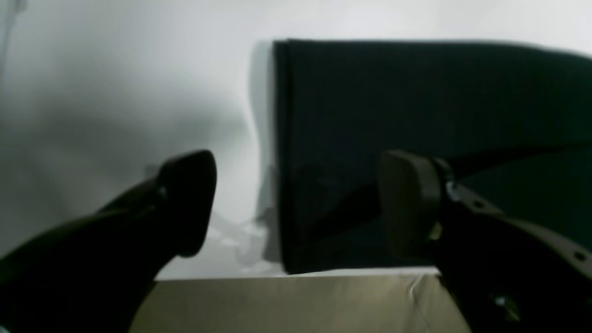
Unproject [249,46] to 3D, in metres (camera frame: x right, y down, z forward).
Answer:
(-0.037, -0.087, 0.176)

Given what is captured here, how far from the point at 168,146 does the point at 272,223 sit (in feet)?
0.336

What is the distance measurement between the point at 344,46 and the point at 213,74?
9.5 centimetres

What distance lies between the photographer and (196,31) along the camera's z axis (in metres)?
0.174

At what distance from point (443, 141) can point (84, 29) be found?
10.65 inches

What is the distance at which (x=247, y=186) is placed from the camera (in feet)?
0.665

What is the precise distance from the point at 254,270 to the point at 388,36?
0.702ft

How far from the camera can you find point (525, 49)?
0.177 m

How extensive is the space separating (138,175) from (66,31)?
4.42 inches

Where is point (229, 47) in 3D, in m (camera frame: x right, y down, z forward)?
(-0.050, -0.086, 0.176)

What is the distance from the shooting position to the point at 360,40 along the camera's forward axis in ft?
0.575

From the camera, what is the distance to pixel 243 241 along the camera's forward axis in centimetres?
21.5

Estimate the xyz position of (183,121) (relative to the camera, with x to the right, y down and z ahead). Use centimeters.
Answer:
(-8.9, -3.6, 19.0)

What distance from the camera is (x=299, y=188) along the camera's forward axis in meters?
0.200

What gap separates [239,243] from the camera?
0.707ft

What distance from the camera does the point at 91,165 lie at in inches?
7.84

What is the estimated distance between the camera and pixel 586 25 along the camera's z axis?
6.79 inches

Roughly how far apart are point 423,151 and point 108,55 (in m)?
0.241
